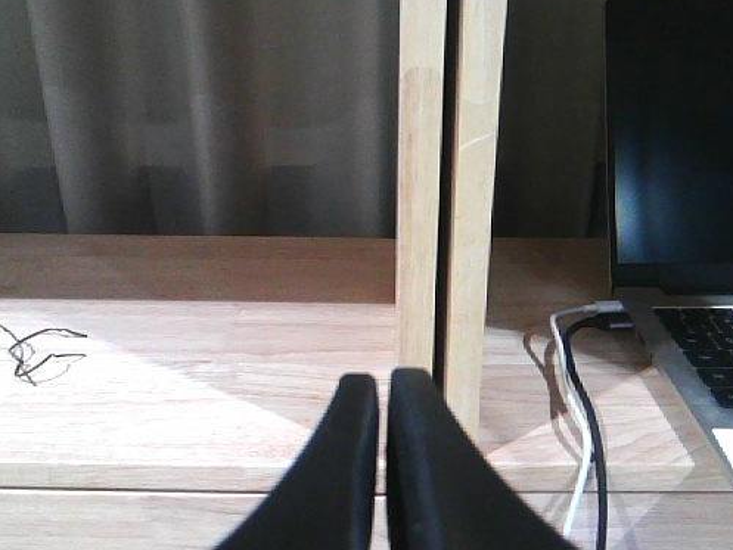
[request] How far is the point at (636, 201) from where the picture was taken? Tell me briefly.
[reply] The distance from the camera to the point at (636, 201) is 539 mm.
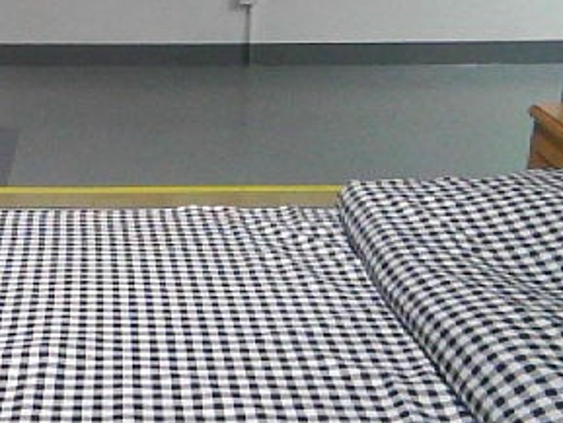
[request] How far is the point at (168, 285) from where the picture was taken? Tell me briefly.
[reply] The distance from the camera to the point at (168, 285) is 1253 mm.
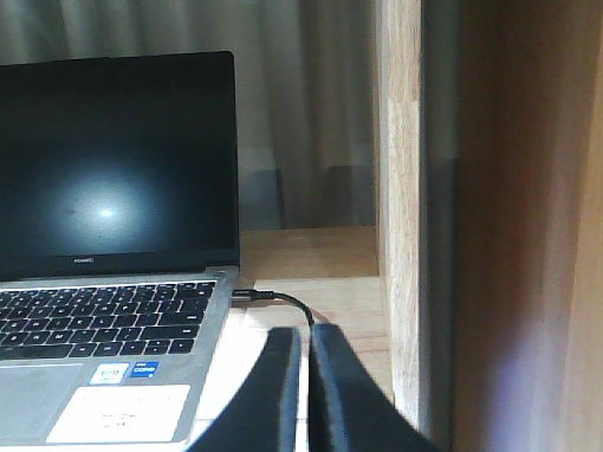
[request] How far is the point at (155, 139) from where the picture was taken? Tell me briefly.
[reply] The distance from the camera to the point at (155, 139) is 631 mm.
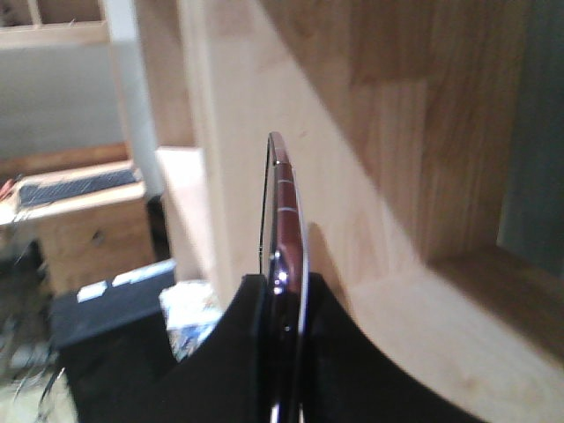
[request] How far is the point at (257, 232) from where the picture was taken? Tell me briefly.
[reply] The distance from the camera to the point at (257, 232) is 348 mm.
